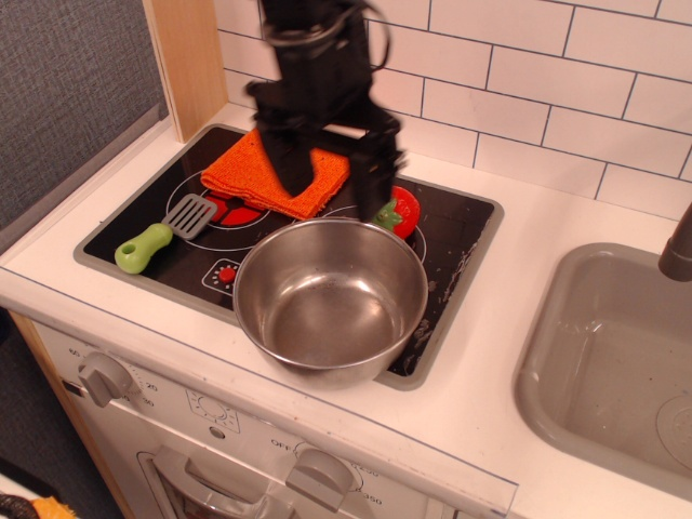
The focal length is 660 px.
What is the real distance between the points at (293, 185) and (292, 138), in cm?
3.5
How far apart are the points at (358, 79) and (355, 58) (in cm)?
1.2
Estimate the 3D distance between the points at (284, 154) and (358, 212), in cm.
5.9
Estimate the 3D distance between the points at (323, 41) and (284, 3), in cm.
2.5
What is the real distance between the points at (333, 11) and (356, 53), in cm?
2.7
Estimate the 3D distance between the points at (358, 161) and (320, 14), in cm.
7.4
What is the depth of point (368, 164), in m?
0.340
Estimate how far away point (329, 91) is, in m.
0.336
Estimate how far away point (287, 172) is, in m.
0.395
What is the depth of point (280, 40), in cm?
31.3
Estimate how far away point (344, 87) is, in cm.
34.5
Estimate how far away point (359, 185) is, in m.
0.352
